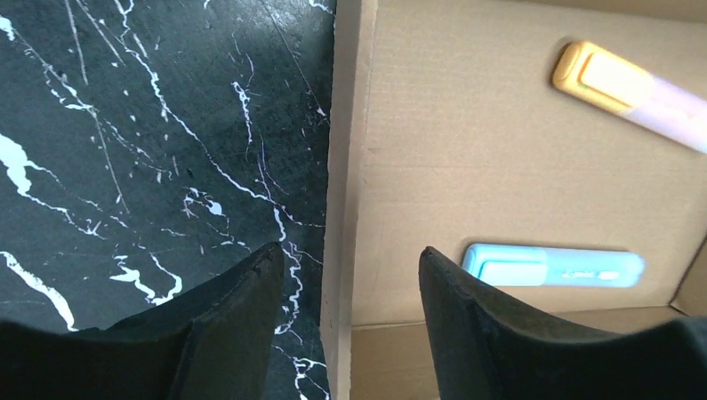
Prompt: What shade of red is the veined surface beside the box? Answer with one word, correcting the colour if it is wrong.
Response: Black

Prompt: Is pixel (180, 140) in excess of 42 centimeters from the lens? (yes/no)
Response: No.

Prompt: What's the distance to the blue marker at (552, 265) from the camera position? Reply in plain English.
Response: The camera depth at the blue marker at (552, 265) is 21.5 centimeters.

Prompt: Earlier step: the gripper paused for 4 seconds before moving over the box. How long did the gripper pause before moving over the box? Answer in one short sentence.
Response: It paused for 4 seconds.

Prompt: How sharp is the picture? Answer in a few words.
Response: Slightly soft and blurry

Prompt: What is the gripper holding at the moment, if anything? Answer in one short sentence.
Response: The gripper isn't holding anything.

